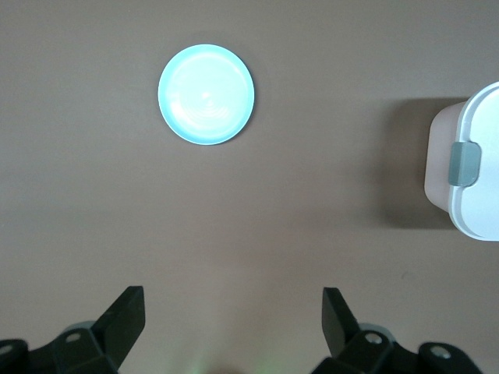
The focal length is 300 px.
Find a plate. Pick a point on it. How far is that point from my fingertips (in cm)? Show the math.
Where the fingertips would meet: at (232, 304), depth: about 16.4 cm
Plate: at (205, 89), depth: about 58.2 cm
Forward = object depth - fingertip depth = 58.2 - 16.4 = 41.8 cm
Right of the fingertips: about -7.9 cm
Down from the fingertips: about -25.8 cm
Total distance = sqrt(forward^2 + right^2 + down^2) = sqrt(41.8^2 + (-7.9)^2 + (-25.8)^2) = 49.8 cm
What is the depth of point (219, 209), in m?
0.630
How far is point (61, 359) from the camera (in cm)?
9.3
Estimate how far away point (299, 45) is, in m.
0.566
